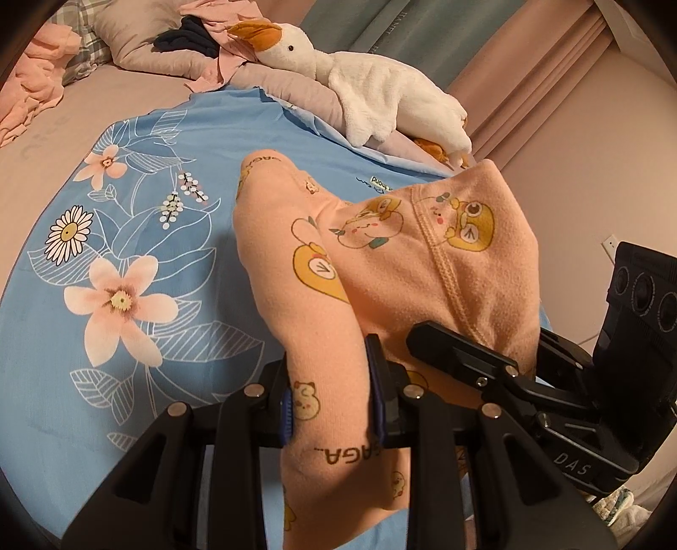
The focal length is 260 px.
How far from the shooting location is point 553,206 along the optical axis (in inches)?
41.68

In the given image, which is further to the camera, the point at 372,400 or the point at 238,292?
the point at 238,292

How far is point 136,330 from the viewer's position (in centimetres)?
15.2

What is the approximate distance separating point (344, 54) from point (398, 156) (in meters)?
0.35

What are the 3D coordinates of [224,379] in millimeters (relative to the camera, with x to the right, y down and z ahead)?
(-87, 77, 172)

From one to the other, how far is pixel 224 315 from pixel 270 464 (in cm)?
12.7

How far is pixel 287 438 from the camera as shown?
68 mm

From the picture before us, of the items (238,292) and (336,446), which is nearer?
(336,446)

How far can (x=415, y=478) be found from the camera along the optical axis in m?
0.05

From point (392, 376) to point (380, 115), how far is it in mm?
604

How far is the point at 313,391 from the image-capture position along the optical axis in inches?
3.05

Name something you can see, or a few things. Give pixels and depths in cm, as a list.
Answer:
- blue floral sheet [127,254]: 17.7 cm

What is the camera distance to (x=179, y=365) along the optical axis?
0.16 metres

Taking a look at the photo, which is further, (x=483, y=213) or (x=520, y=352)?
(x=483, y=213)

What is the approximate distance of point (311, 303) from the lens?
90 millimetres

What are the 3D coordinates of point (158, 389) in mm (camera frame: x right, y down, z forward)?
(-130, 80, 140)

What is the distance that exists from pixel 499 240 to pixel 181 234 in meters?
0.26

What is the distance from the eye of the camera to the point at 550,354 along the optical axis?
4.27 inches
